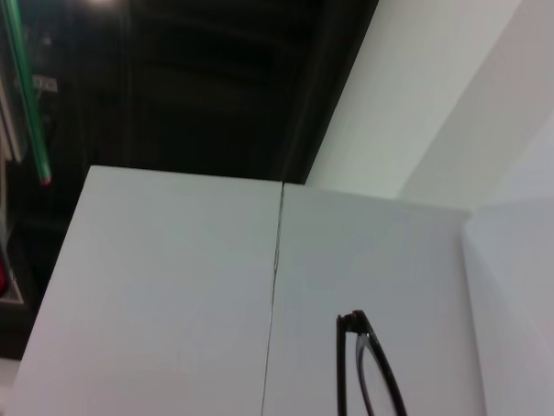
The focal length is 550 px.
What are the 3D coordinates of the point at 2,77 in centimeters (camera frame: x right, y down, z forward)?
(-147.8, -70.2, 303.7)

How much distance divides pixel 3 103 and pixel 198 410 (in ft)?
9.356

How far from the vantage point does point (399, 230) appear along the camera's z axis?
1085mm

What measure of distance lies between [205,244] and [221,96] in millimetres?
2661

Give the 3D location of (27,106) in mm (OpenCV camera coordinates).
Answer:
(-1486, -606, 3355)

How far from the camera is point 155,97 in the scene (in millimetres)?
3580

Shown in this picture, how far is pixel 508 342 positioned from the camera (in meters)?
0.867

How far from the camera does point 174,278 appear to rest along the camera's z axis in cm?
97.7

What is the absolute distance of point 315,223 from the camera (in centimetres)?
107.3

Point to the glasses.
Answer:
(373,376)

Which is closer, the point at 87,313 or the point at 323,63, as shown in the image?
the point at 87,313

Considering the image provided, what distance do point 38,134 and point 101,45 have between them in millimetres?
739

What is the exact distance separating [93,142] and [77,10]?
3.303 ft

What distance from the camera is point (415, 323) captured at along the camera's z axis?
0.970 m

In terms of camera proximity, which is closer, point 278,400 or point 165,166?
point 278,400

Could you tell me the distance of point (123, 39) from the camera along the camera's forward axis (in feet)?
10.679

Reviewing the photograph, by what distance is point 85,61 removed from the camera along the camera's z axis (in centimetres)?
338.8

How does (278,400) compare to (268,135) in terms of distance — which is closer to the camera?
(278,400)
